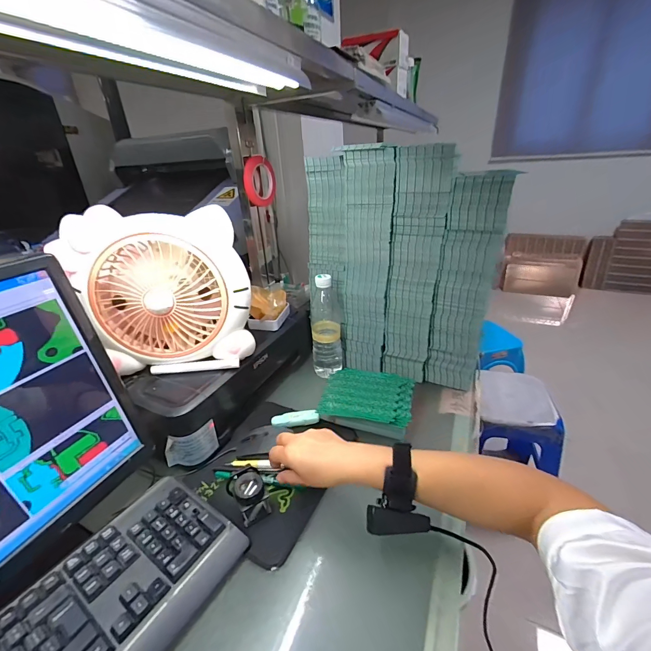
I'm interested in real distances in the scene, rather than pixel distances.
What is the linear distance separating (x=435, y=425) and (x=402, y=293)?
0.838 feet

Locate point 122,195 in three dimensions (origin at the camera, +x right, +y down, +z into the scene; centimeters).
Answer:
(-142.8, -91.3, 232.9)

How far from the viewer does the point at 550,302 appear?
7.672 feet

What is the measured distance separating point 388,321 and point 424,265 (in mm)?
134

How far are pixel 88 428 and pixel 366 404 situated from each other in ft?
1.319

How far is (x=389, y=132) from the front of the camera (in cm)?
165.9

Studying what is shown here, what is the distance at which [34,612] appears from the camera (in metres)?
0.338

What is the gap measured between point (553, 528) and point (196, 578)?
1.219ft

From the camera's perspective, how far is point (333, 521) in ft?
1.428

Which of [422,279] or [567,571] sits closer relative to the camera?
[567,571]

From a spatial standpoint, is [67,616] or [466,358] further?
[466,358]

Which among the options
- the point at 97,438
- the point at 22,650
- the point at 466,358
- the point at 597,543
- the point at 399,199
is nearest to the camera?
the point at 597,543

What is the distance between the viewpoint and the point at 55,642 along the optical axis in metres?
0.318

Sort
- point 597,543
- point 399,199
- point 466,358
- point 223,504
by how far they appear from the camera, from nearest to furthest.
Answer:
1. point 597,543
2. point 223,504
3. point 399,199
4. point 466,358

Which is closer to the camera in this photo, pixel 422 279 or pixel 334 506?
pixel 334 506

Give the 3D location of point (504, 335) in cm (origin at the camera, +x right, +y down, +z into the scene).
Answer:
(71.6, 4.0, 132.4)

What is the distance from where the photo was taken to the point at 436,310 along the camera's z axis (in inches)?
24.55

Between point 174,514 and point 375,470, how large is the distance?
0.873 feet

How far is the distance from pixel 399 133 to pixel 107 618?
189.3 cm

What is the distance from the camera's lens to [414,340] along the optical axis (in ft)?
2.183

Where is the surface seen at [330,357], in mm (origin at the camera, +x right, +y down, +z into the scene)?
(11, 70, 712)

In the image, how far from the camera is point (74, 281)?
48.8cm

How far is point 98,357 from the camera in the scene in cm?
41.6
